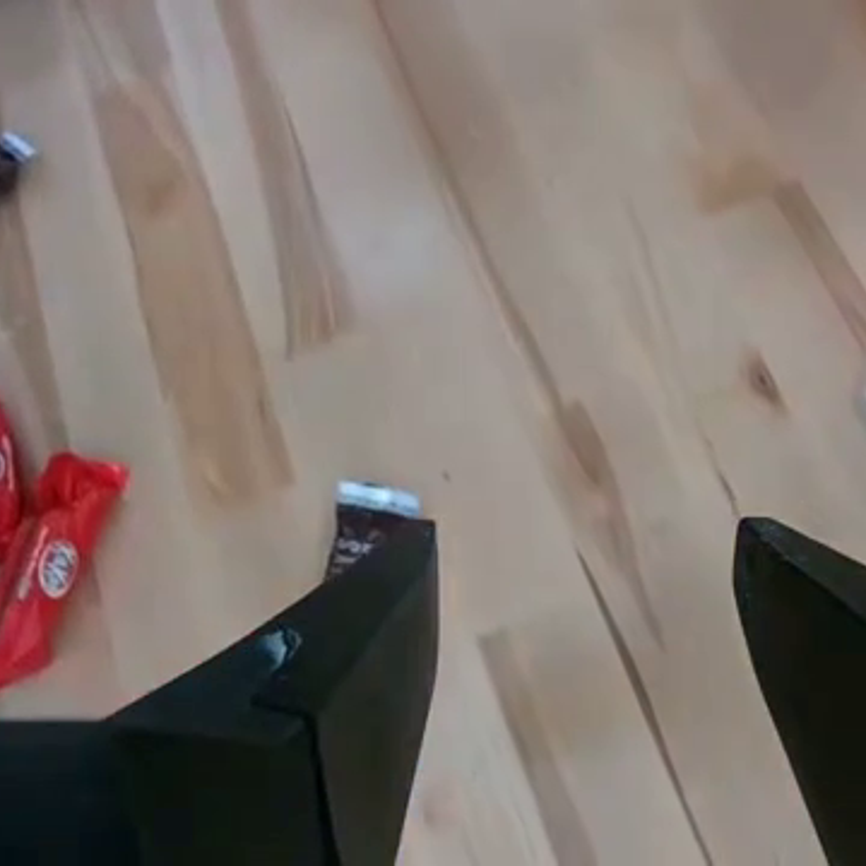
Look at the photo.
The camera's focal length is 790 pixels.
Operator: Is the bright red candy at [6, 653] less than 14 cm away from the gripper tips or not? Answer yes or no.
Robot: no
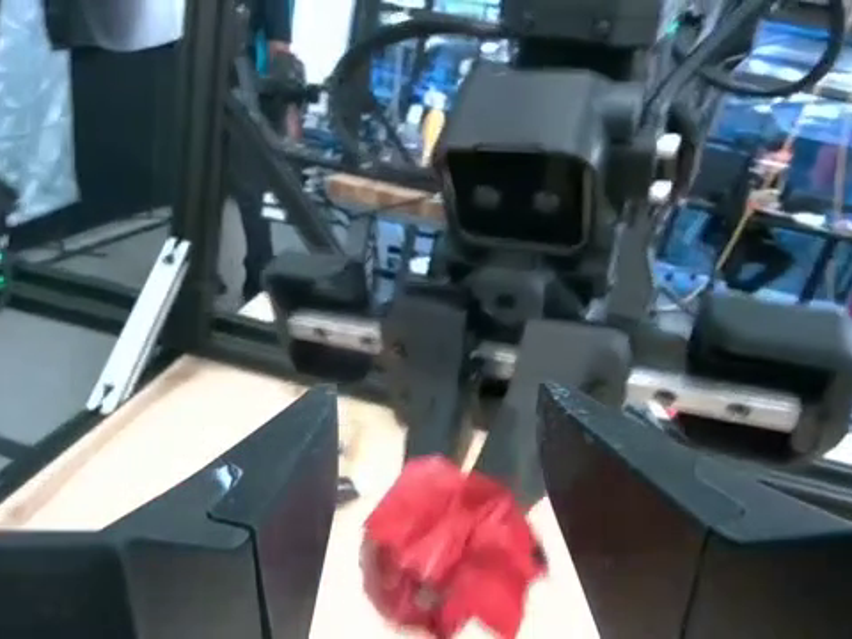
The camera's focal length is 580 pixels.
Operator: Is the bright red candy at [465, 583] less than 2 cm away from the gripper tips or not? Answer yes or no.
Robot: no
